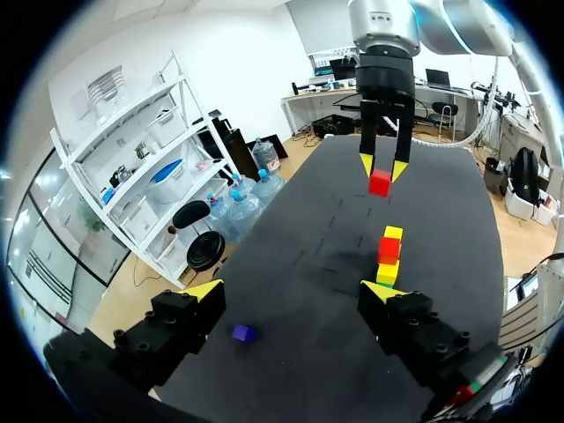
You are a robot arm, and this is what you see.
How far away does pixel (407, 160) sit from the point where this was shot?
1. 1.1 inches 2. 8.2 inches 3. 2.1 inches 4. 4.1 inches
2

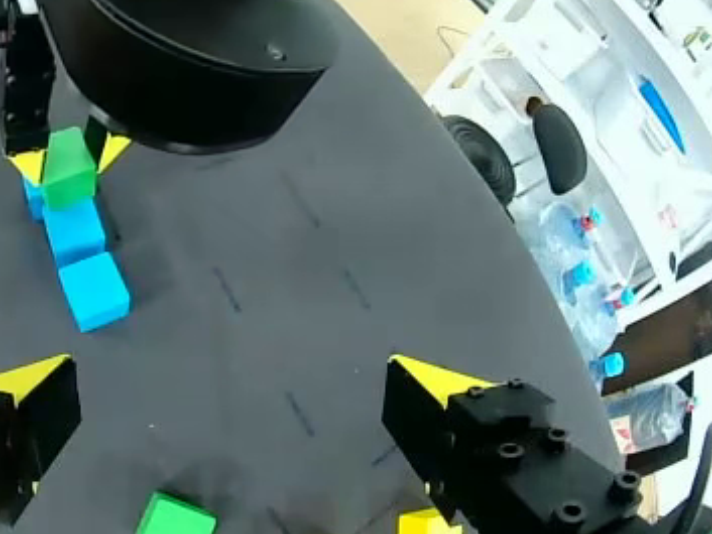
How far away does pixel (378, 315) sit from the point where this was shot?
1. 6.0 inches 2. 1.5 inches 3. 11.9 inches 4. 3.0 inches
3

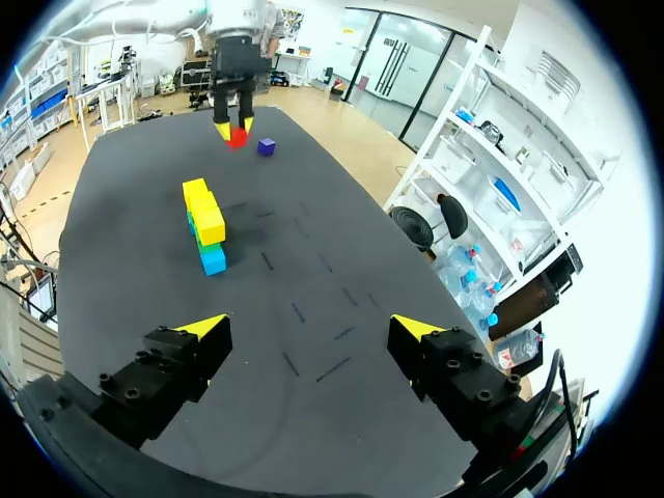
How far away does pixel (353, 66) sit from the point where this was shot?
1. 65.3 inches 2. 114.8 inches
2

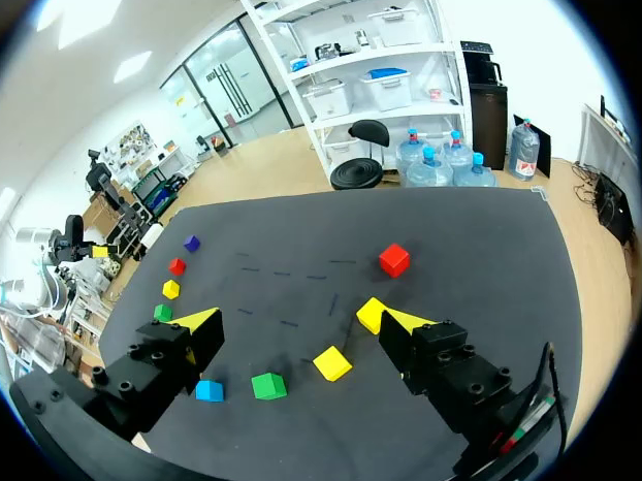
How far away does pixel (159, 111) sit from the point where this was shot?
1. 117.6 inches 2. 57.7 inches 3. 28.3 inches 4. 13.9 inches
1

